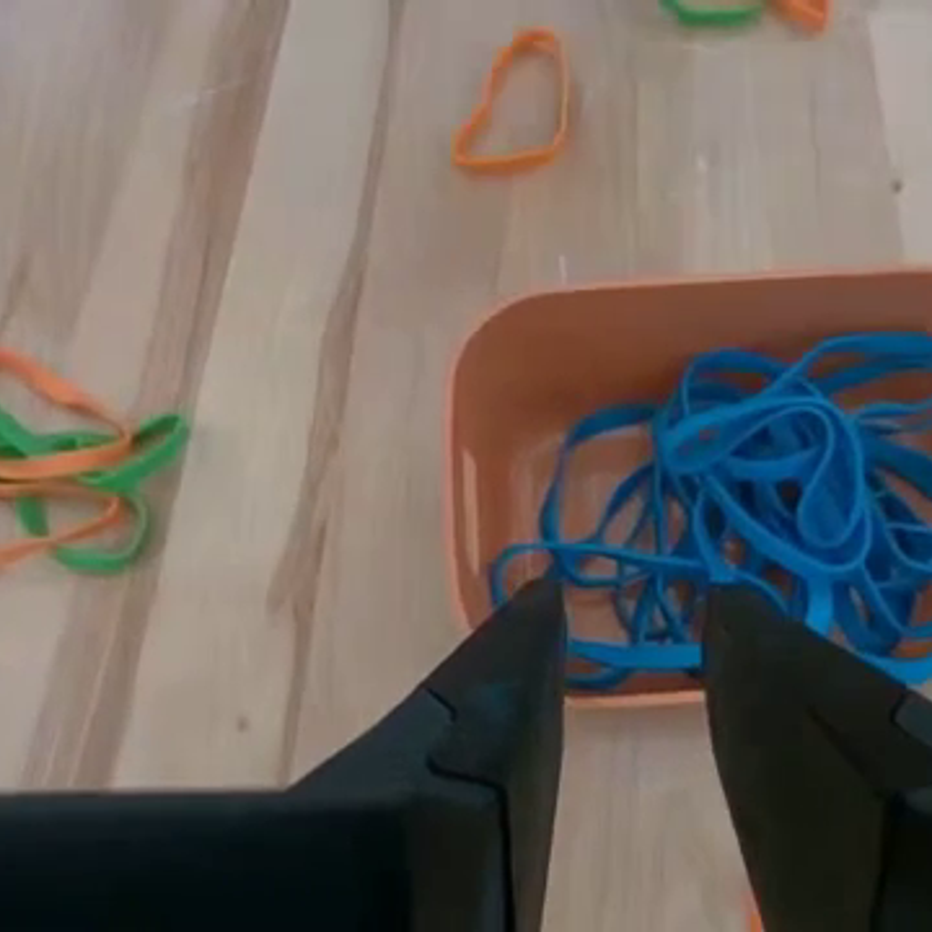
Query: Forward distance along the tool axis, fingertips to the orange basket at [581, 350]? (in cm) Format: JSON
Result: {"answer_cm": 13.4}
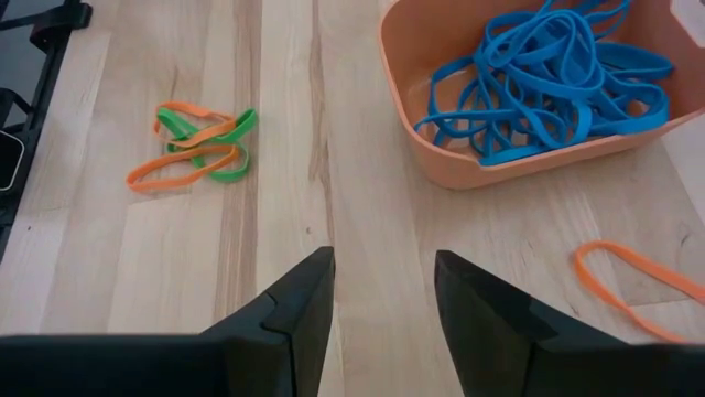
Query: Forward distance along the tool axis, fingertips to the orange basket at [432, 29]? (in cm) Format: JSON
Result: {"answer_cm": 13.1}
